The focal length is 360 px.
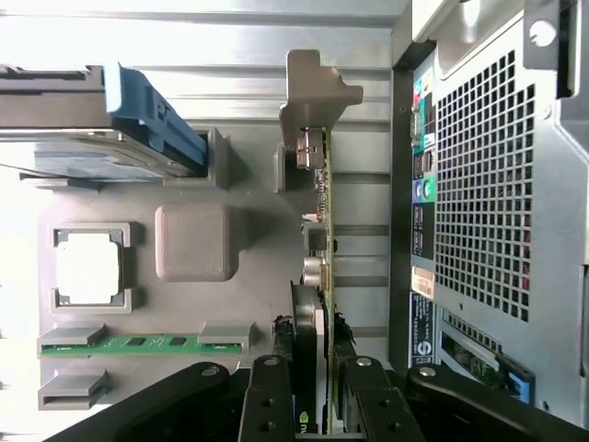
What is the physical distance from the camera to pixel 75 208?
26.7 centimetres

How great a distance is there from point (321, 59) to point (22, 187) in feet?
0.811

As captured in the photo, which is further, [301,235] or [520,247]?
[301,235]

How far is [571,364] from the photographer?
119 millimetres

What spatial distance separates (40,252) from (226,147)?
0.161 metres

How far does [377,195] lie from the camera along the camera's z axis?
0.280 metres

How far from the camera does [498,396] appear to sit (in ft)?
0.291

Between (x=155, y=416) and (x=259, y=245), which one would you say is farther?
(x=259, y=245)

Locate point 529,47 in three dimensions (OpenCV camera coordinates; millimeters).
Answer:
(83, -62, 126)

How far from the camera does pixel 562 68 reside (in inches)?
5.04

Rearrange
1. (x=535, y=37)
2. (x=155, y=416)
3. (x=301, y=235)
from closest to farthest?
(x=155, y=416)
(x=535, y=37)
(x=301, y=235)

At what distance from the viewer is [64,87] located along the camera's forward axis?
0.396 feet

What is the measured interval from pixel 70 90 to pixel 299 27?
0.203m

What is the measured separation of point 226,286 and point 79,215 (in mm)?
121

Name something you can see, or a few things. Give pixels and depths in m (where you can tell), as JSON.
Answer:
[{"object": "gpu", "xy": [324, 221]}, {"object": "tray", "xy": [193, 244], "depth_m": 0.133}]

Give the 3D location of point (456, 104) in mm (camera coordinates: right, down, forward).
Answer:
(90, -67, 199)

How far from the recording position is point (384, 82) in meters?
0.278

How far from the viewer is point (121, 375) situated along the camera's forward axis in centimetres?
27.3
